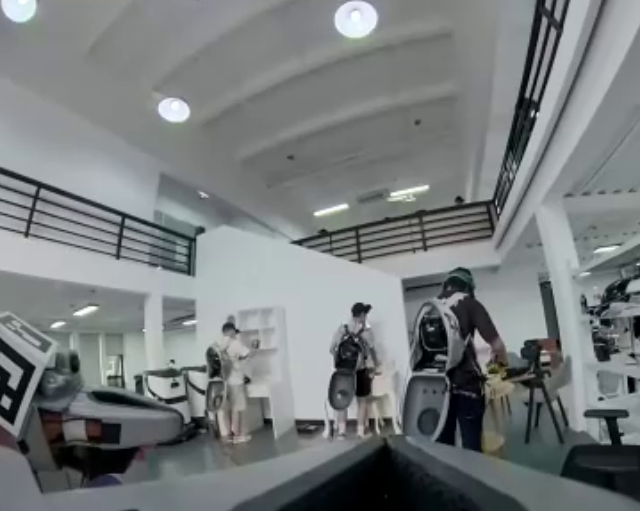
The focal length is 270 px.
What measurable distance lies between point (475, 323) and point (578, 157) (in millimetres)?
1559

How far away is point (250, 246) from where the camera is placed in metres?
4.872

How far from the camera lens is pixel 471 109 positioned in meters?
4.695

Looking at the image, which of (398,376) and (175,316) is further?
(175,316)

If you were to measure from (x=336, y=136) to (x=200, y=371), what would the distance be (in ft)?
18.868

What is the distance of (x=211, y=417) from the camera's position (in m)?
3.679

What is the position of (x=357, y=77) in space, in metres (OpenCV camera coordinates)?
(0.577, -3.547, 5.027)

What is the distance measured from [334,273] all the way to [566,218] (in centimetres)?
306.9

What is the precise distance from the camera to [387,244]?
537.9 cm

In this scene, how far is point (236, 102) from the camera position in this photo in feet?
18.516

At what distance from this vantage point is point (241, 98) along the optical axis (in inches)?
219.08

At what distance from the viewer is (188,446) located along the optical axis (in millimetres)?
3127

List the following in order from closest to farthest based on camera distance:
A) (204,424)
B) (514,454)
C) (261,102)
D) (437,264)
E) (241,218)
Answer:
(514,454) < (204,424) < (437,264) < (261,102) < (241,218)

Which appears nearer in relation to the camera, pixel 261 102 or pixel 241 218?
pixel 261 102

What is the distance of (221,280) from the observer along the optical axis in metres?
4.981

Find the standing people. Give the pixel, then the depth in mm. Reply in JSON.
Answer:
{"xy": [450, 355], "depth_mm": 1318}

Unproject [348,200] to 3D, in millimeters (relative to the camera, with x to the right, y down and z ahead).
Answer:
(892, -1820, 8924)

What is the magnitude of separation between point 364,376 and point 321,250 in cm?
342.3
